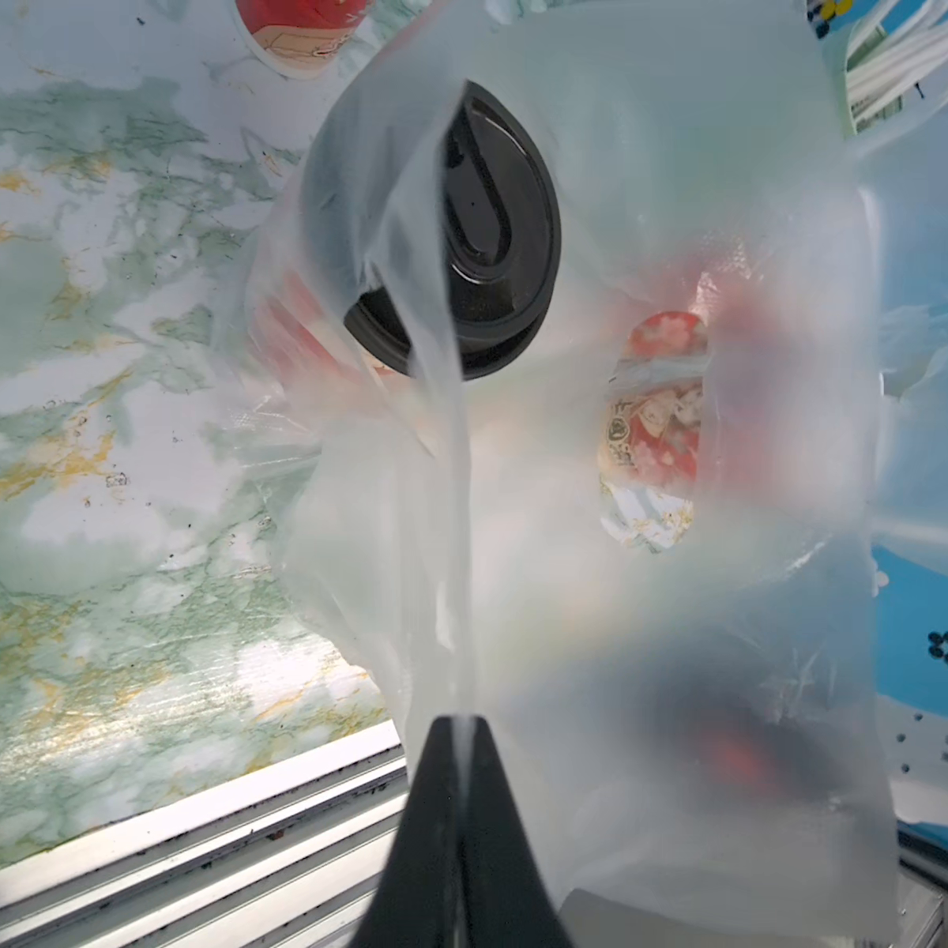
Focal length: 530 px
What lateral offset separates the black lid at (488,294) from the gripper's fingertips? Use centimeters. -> It comes to 1.3cm to the right.
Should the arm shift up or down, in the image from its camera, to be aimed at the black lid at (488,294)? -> Up, in the camera frame.
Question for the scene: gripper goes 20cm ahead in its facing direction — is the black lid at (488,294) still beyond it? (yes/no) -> no
